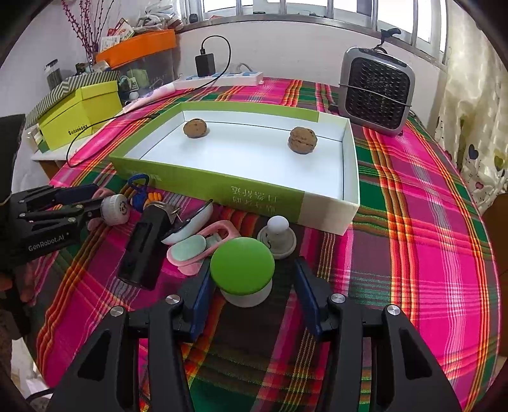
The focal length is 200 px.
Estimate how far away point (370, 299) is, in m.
0.106
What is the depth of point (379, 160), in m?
0.200
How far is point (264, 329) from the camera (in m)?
0.101
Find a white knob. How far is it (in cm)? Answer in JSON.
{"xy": [277, 225], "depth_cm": 11.2}
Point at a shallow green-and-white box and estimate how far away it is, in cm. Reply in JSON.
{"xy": [244, 165], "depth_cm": 19.4}
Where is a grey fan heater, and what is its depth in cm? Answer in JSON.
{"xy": [376, 89], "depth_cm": 19.8}
